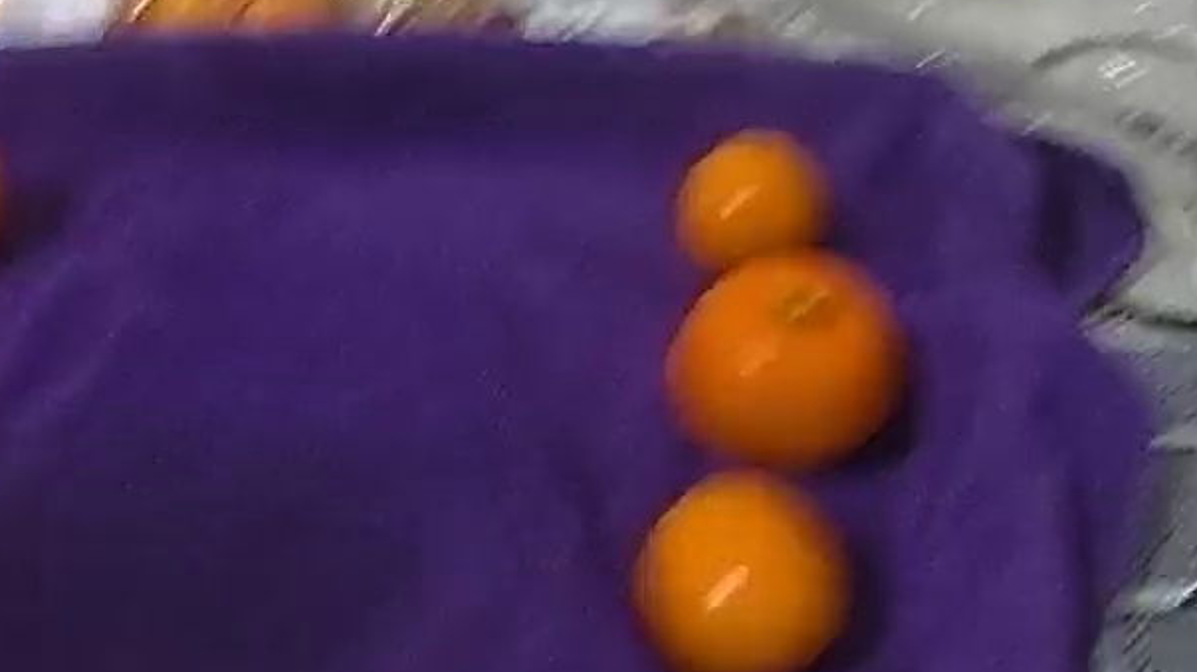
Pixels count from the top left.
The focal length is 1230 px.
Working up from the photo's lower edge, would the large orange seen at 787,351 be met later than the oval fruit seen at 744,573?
yes
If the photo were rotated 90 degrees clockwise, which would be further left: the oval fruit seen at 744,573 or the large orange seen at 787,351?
the oval fruit
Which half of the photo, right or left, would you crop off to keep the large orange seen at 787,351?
left
